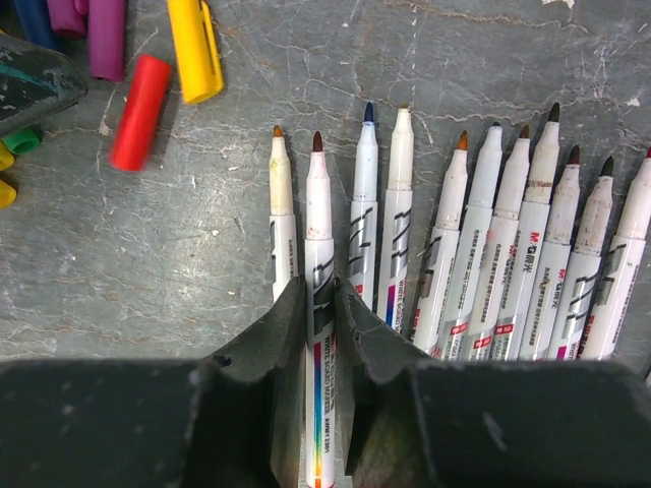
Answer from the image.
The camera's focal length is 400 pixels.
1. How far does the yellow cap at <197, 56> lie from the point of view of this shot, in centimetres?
14.1 cm
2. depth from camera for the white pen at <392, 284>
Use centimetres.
15.0 cm
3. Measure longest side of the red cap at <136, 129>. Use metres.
0.043 m
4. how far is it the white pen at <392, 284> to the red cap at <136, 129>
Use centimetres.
11.1 cm
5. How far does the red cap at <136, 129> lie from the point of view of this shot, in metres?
0.146 m
